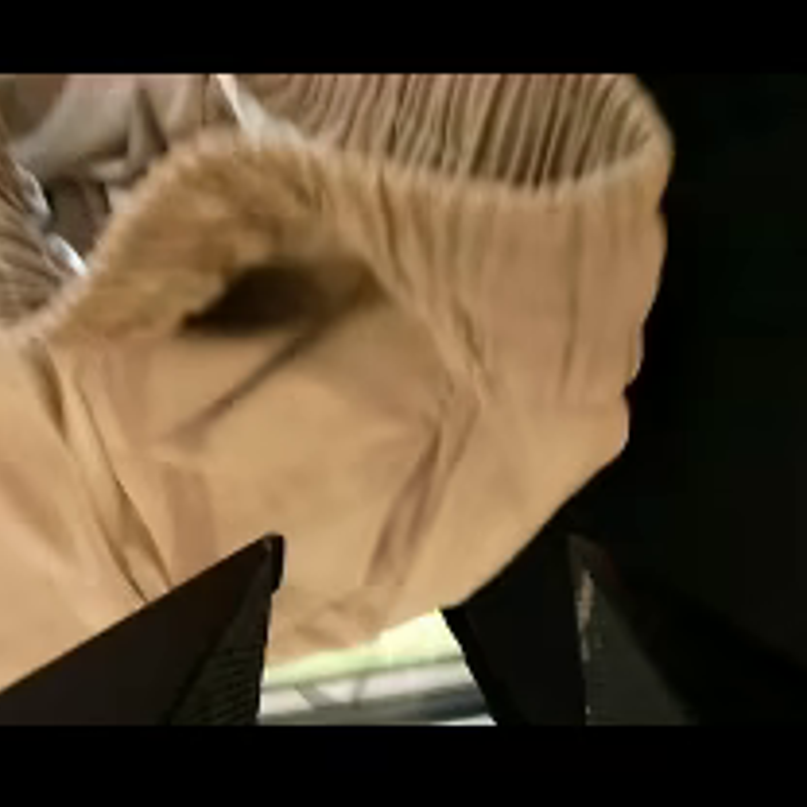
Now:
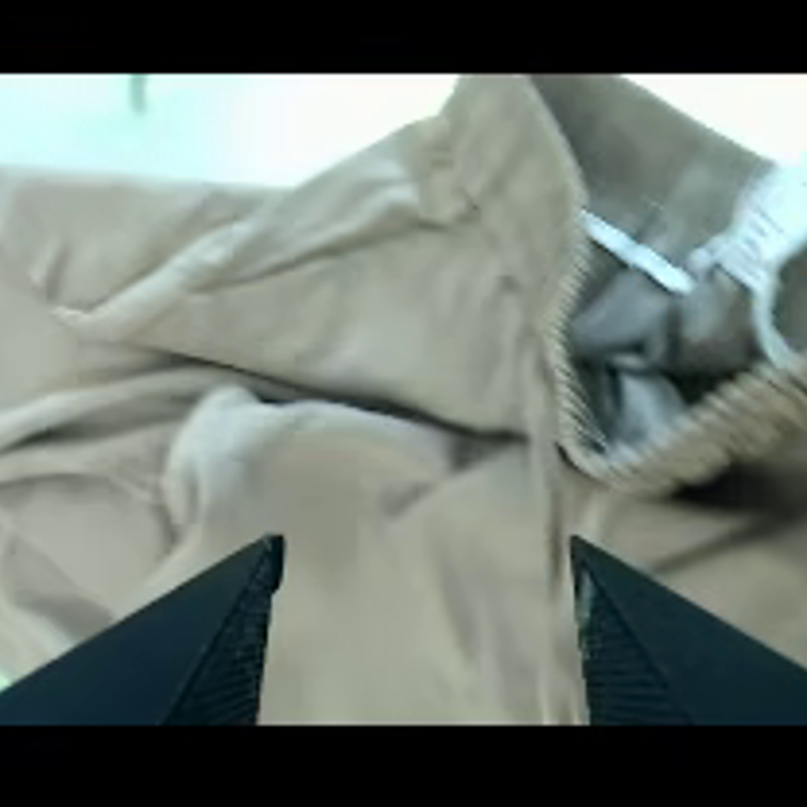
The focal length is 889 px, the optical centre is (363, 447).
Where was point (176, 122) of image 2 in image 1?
out of view
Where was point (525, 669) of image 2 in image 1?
[121, 549]
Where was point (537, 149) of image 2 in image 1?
out of view
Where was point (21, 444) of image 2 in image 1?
out of view
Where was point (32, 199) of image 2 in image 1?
out of view
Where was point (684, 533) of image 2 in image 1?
[224, 365]
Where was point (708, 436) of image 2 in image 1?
[136, 267]
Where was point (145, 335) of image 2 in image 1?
out of view
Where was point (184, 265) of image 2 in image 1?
out of view
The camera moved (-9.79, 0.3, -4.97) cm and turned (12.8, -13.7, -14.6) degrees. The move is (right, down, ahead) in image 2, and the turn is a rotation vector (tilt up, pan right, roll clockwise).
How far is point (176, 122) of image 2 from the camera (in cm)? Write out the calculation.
Match in image 1: out of view, so can't triangulate
Depth by eye ≈ 44.0 cm
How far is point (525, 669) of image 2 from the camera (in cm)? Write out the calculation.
Match in image 1: (121, 549)
Lens distortion: small
With the camera's turn undone = (121, 549) rotated by (-12.8, 13.7, 14.6) degrees = (289, 710)
Shift in x = 289 − 525 = -236 px
Pixels from centre = 289 − 363 = -74 px
Depth = (focal length × move right − pixels from centre × move ahead) ÷ shift = (889 × (-9.79) − (-74) × (-4.97)) ÷ (-236) = (-8703.31 − 367.78) ÷ (-236) = -9071.09 ÷ (-236) = 38.4 cm
